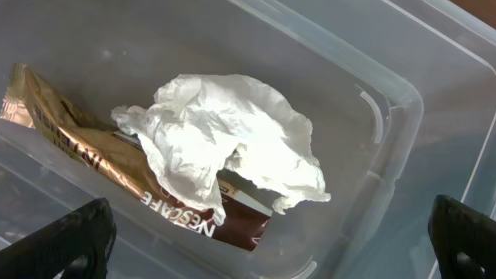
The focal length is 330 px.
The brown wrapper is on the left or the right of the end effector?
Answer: Left, no doubt.
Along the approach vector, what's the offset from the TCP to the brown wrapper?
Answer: Something like 3.7 inches.
